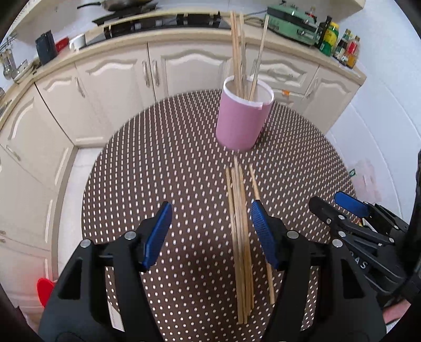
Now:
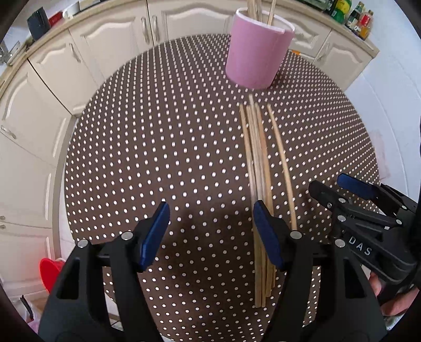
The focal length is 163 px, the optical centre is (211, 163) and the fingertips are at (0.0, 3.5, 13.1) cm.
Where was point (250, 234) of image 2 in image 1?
[232, 269]
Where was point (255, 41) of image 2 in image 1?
[238, 115]
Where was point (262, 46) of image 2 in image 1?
[244, 119]
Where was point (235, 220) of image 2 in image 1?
[220, 258]
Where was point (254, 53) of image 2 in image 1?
[237, 124]
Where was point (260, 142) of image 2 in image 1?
[240, 200]
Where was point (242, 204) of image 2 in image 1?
[226, 247]
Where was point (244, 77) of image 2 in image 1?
[230, 142]
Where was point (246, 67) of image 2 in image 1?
[231, 135]
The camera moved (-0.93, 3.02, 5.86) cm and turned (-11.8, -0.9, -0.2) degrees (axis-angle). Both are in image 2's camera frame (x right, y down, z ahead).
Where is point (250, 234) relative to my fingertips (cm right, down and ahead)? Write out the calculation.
Match in image 1: (232, 269)
Lens distortion: significant, but it mostly cancels in the depth
With the camera's turn undone = (232, 269) rotated by (11.8, 0.9, 0.2) degrees = (232, 227)
Disparity in x = 232 - 250 = -18 px
Pixels from centre = 232 - 211 = 21 px
Depth = (focal length · move right - pixels from centre · move ahead) / disparity = (163 · (-0.93) - 21 · 5.86) / (-18) = (-151.59 - 123.06) / (-18) = -274.65 / (-18) = 15.3 cm
Right of the camera ≈ 4.0 cm
Down from the camera ≈ 7.4 cm
Offset = (right, down, depth) - fingertips = (4.0, 7.4, 15.3) - (0.0, 3.5, 13.1) = (4.0, 3.9, 2.2) cm
Between the fingers? no
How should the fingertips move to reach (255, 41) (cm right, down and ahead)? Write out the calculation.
Match in image 1: (238, 115)
Lens distortion: too large to triangulate
Depth ≈ 14.7 cm
Right of the camera ≈ 5.2 cm
Down from the camera ≈ -14.3 cm
Offset = (right, down, depth) - fingertips = (5.2, -14.3, 14.7) - (0.0, 3.5, 13.1) = (5.2, -17.8, 1.6) cm
Between the fingers? no
